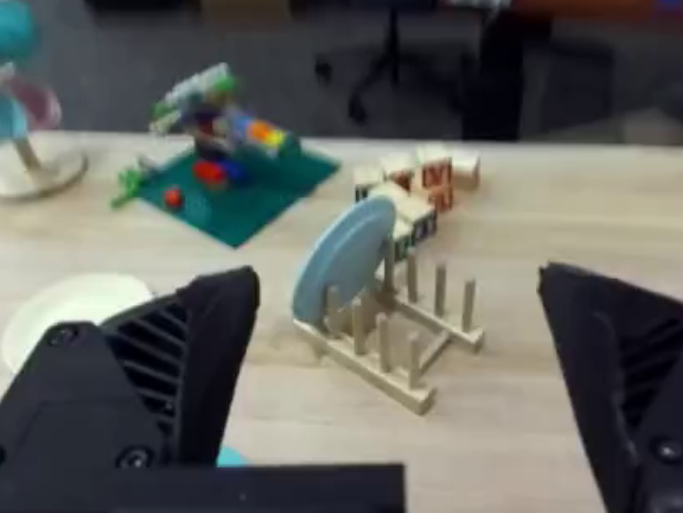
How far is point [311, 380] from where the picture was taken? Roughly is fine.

In camera coordinates, point [311, 380] has a depth of 47 cm.

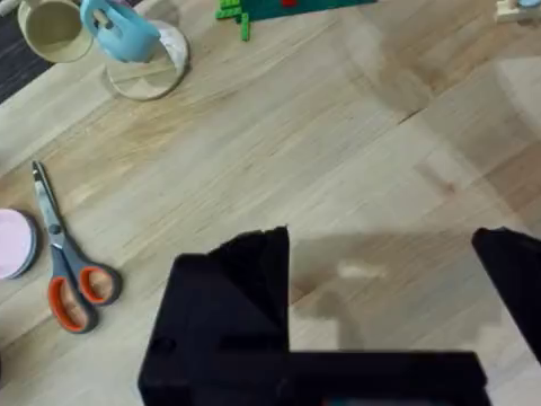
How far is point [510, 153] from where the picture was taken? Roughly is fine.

In camera coordinates, point [510, 153] has a depth of 39 cm.

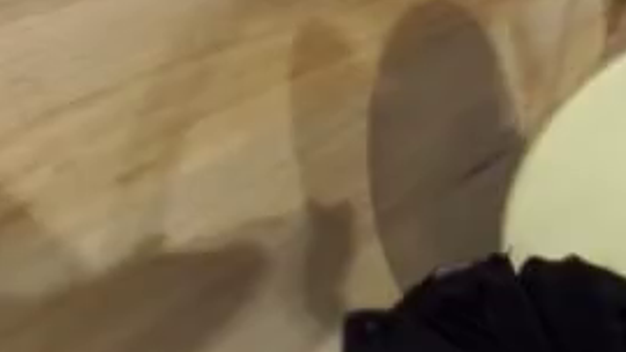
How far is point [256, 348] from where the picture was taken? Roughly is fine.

In camera coordinates, point [256, 348] has a depth of 23 cm.

